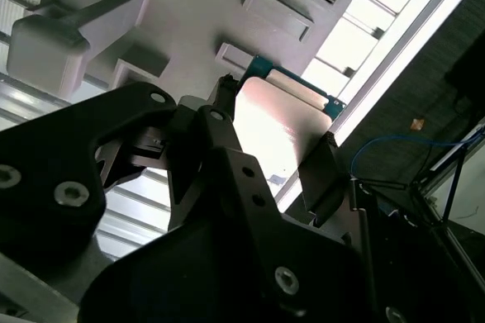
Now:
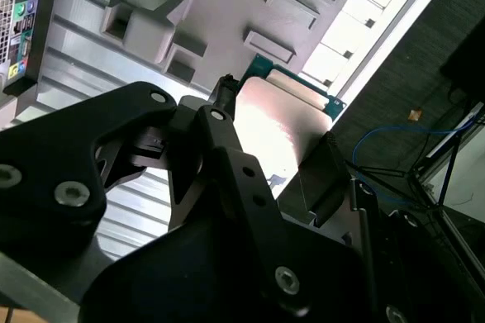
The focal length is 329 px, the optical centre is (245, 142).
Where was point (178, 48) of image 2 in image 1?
[126, 65]
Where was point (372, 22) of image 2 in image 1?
[380, 31]
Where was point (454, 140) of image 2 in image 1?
[460, 152]
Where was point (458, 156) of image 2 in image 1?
[464, 167]
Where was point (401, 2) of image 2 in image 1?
[418, 6]
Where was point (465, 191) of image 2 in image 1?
[469, 204]
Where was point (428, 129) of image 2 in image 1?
[431, 139]
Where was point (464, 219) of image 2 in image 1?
[467, 231]
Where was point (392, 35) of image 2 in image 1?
[405, 49]
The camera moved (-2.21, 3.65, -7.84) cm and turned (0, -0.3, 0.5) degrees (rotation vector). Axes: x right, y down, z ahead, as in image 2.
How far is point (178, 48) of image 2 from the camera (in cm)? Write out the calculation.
Same point in image 1: (126, 65)
Lens distortion: small
With the camera's turn undone = (126, 65) rotated by (0, 0.3, -0.5) degrees = (127, 66)
Shift in x = 127 - 178 = -51 px
Pixels from centre = 127 - 245 = -118 px
Depth = (focal length × move right - pixels from centre × move ahead) / shift = (329 × (-2.21) - (-118) × (-7.84)) / (-51) = (-727.09 - 925.12) / (-51) = -1652.21 / (-51) = 32.4 cm
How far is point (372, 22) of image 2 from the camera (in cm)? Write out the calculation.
Same point in image 1: (380, 31)
Lens distortion: small
With the camera's turn undone = (380, 31) rotated by (0, 0.3, -0.5) degrees = (381, 30)
Shift in x = 381 - 372 = 9 px, too small to triangulate
Depth ≈ 35.3 cm
